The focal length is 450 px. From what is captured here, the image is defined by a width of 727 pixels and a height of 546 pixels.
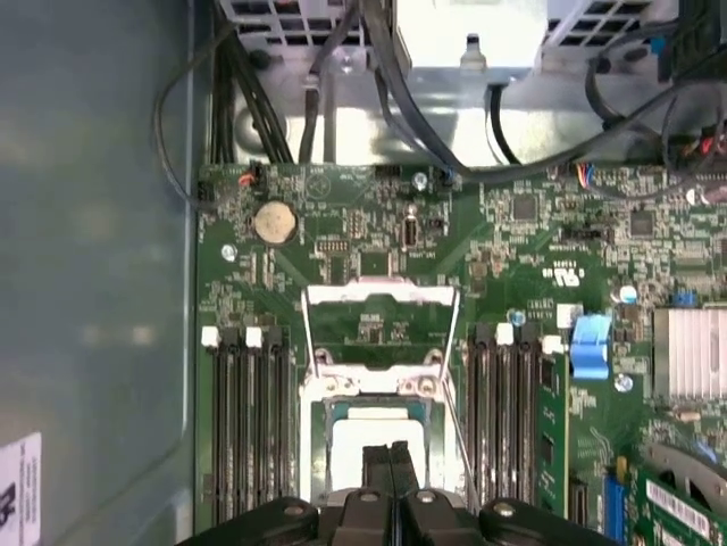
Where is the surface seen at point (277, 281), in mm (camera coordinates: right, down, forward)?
(-41, 2, 223)

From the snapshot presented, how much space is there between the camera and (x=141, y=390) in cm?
17.6

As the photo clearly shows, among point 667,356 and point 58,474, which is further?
point 667,356

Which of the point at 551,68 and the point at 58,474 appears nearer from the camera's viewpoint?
the point at 58,474

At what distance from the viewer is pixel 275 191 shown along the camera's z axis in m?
0.224

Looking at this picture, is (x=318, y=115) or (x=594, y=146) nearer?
(x=594, y=146)

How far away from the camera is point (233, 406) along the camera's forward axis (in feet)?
0.720

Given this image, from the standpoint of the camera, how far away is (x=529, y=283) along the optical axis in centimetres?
22.1

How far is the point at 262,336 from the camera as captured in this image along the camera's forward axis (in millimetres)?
209

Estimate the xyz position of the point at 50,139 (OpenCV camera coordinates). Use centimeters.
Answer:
(-8.7, -3.9, 12.4)

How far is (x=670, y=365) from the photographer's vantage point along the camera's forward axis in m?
0.210

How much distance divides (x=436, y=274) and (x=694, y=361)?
0.420ft

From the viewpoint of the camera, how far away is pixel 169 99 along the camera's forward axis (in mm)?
197

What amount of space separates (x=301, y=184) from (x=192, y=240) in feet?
0.198

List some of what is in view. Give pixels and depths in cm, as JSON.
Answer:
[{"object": "green motherboard", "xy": [342, 228], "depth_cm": 22.3}]

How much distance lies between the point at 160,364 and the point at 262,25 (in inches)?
6.40

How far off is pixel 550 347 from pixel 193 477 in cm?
18.3

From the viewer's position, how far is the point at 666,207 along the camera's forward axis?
221 mm
